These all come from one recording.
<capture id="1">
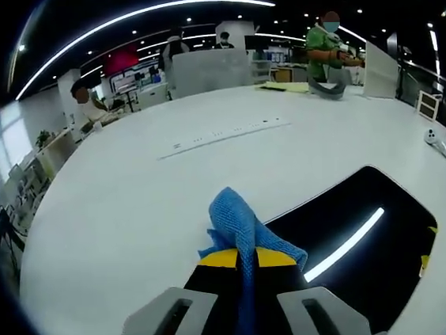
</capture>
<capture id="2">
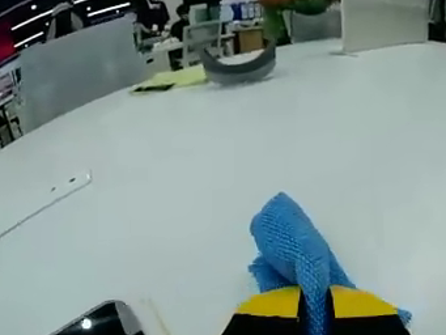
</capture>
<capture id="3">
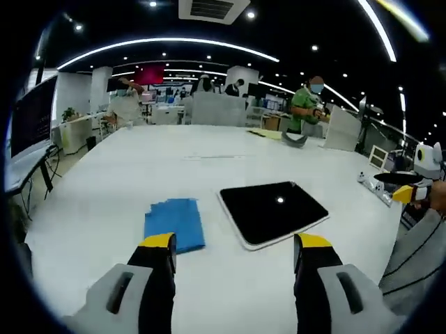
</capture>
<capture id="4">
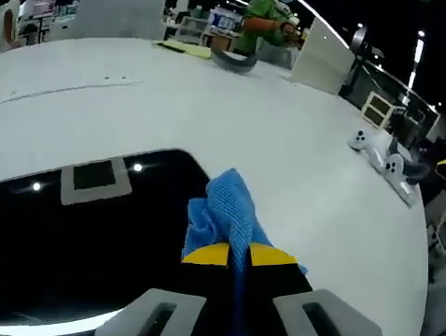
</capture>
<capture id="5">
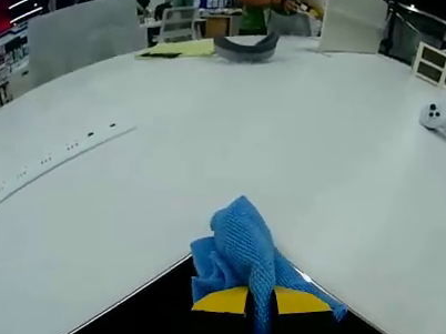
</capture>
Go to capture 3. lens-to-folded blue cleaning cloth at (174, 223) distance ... 217 mm
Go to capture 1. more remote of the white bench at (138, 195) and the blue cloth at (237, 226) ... the white bench
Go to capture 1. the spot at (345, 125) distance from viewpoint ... 315 mm
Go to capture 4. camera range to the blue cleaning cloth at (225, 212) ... 119 mm
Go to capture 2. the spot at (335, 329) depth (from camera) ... 67 mm
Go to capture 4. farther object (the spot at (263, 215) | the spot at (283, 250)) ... the spot at (263, 215)
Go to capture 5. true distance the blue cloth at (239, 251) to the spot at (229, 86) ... 335 mm
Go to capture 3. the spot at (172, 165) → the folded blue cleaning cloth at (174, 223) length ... 240 mm
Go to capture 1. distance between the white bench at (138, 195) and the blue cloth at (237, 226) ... 170 mm
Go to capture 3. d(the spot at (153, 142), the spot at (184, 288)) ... 601 mm
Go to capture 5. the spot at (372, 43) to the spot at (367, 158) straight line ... 1201 mm
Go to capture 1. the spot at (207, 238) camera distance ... 149 mm
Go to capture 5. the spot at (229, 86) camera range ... 396 mm
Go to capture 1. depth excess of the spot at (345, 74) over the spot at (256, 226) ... 939 mm
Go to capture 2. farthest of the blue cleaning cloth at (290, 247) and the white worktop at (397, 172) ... the white worktop
